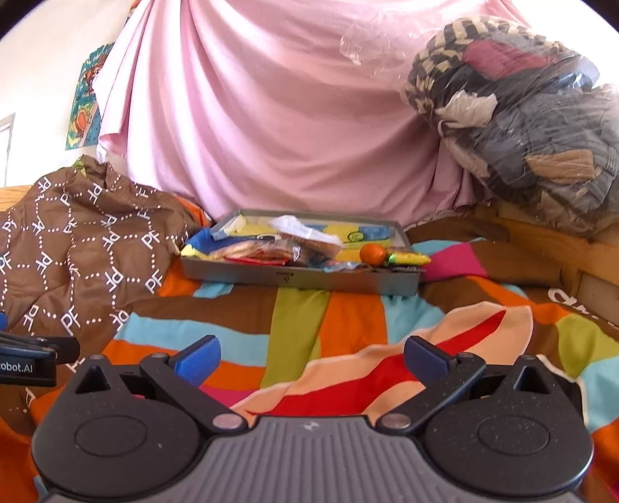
As the crow flies, the small orange ball at x=372, y=254 to the shallow grey tray at x=298, y=277 is 4.0 inches.
The pink sheet at x=279, y=116 sits 23.0 inches from the camera.
The estimated depth of the shallow grey tray at x=298, y=277 from the camera is 15.0 inches.
The distance from the camera to the yellow-green wrapper at x=410, y=258 is 14.0 inches.
The distance between the lens and the colourful bedspread at x=310, y=321 is 13.5 inches.
Checking the white packet at x=306, y=232 against the point at x=214, y=87, the farther from the camera turns out to be the point at x=214, y=87.
